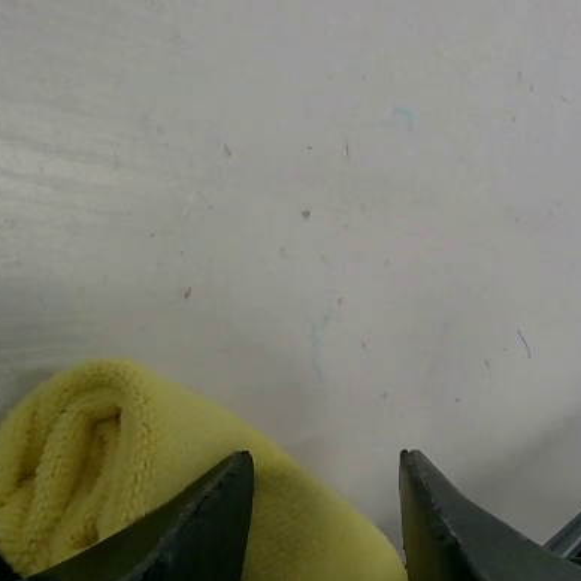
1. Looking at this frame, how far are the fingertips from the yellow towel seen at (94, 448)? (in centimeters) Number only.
5.5
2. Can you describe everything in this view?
A rolled or folded yellow cloth lies at the lower left on a pale surface covered in small dark specks and faint bluish marks. Two dark gripper fingers reach in from the bottom edge, with one in front of the cloth. Part of a dark grey object shows in the bottom right corner.
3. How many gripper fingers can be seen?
Two gripper fingers can be seen.
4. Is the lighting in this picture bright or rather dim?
The lighting is rather dim, with a soft sheen on the left side of the surface.
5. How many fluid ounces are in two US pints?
There are 32 US fluid ounces in two US pints.
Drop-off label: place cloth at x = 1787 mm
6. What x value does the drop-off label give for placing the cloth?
The label gives an x value of 1787 mm.
